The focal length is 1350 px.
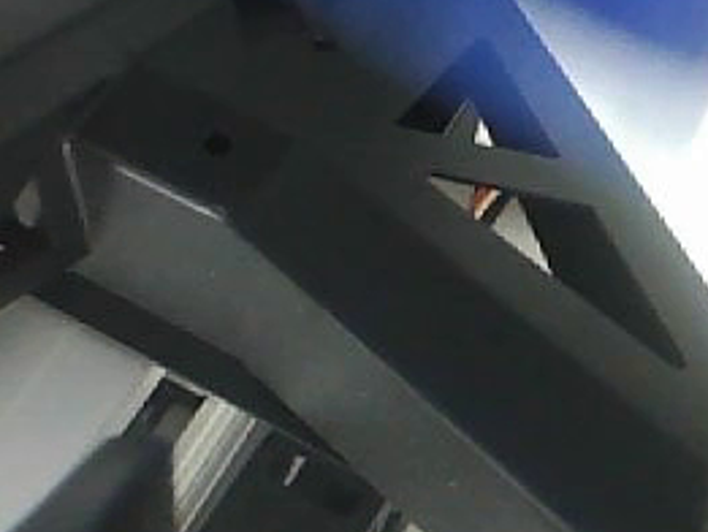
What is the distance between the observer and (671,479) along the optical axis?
0.247 meters

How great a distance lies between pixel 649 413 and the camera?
25.3cm

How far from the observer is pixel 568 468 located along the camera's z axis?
0.251 m

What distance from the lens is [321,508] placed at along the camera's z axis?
1.182ft
